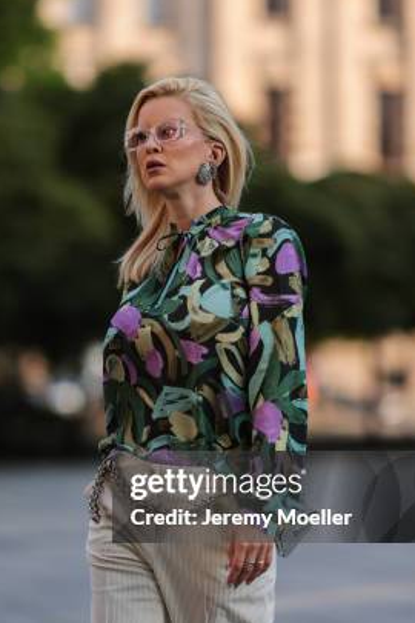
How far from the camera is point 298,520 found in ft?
12.1

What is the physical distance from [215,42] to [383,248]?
90.3 ft

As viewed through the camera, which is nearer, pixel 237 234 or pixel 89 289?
pixel 237 234

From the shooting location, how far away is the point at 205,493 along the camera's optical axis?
3.75 meters

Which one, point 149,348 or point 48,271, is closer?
point 149,348

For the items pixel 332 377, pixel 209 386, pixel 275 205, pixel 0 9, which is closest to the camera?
pixel 209 386

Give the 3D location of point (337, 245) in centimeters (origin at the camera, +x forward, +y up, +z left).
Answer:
(2989, 102, -201)

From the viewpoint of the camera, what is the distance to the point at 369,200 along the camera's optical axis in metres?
31.6

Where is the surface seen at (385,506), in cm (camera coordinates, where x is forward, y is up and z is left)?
(417, -42, -38)

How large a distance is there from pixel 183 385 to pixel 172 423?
0.26 ft

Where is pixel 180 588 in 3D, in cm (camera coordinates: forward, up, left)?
(384, -55, 5)

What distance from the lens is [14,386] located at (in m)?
38.8

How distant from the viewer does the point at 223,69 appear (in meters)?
57.7

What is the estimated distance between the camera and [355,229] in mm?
30130

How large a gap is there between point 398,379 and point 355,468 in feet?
172

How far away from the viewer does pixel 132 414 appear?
384 cm

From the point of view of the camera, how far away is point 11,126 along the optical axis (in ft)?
83.0

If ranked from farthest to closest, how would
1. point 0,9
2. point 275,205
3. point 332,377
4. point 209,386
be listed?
point 332,377, point 275,205, point 0,9, point 209,386

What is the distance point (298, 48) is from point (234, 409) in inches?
2179

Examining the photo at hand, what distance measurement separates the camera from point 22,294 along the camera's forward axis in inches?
1043

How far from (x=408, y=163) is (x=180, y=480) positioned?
5597cm

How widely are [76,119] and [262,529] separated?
25.8 m
